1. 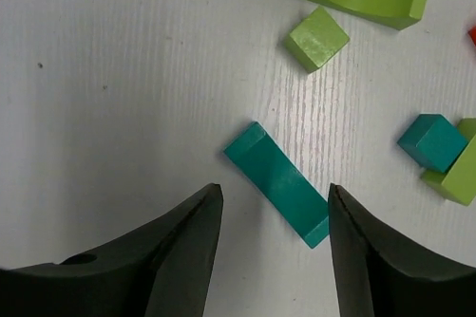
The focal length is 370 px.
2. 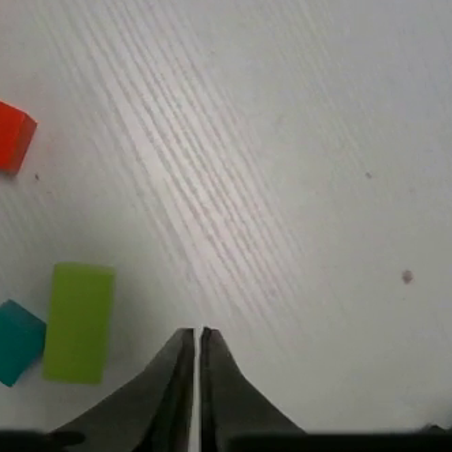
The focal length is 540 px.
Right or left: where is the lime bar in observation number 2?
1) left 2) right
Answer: 1) left
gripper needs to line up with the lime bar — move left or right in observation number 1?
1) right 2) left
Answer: 1) right
